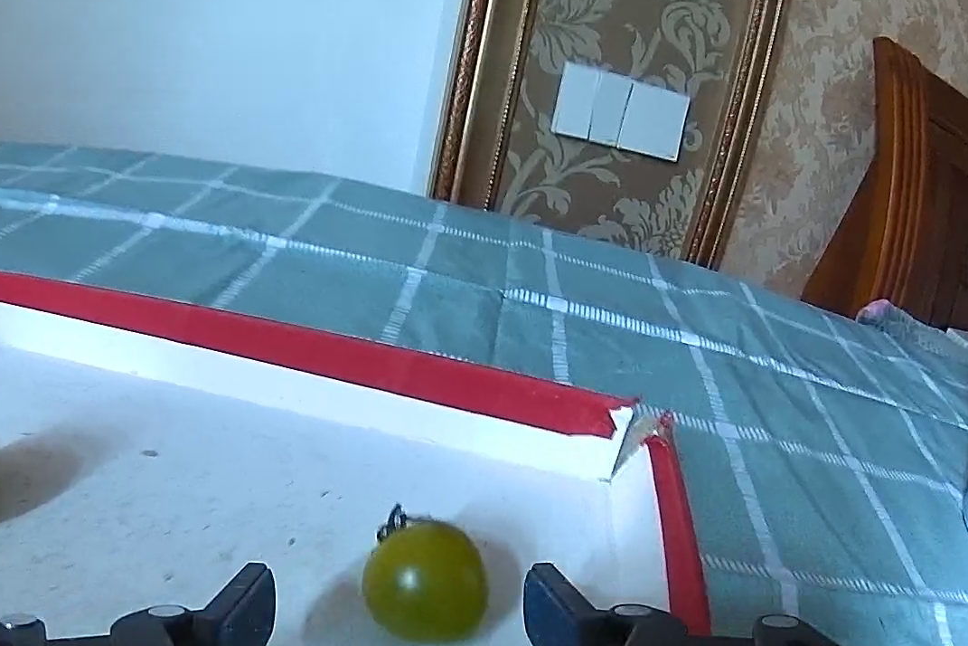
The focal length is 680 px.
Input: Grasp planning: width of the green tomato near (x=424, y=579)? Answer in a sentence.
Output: Measured across, the green tomato near (x=424, y=579) comes to 1.3 inches.
